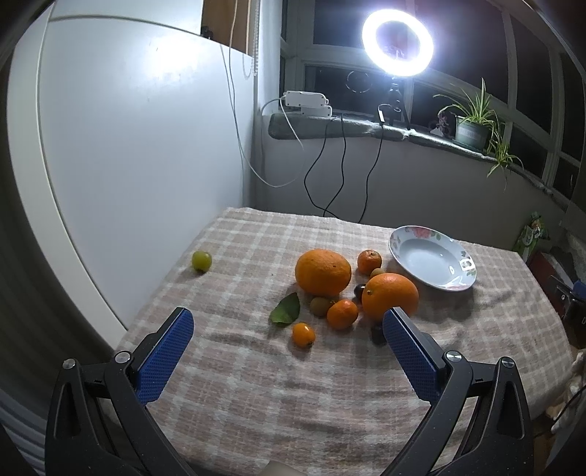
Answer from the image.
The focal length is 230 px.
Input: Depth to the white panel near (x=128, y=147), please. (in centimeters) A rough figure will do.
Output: 22 cm.
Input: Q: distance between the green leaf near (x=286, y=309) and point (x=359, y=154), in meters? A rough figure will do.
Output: Estimated: 0.54 m.
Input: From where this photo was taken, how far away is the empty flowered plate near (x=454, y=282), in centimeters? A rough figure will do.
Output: Somewhere near 30 cm.
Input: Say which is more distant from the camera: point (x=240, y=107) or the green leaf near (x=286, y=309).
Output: The farther one is point (x=240, y=107).
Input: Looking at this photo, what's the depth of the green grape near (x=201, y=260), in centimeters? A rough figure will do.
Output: The green grape near (x=201, y=260) sits about 33 cm away.
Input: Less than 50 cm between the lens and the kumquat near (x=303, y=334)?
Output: yes
